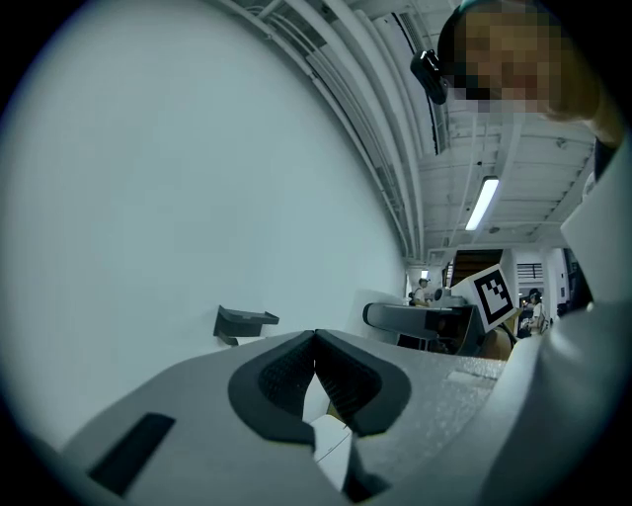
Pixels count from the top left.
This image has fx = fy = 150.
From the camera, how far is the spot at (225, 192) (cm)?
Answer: 42.4 cm
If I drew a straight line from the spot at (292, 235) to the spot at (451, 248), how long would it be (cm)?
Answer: 425.5 cm
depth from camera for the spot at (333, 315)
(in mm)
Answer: 913 mm
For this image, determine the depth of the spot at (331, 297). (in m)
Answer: 0.898 m
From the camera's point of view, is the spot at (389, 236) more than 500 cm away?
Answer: no
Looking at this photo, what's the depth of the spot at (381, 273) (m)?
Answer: 1.902 m
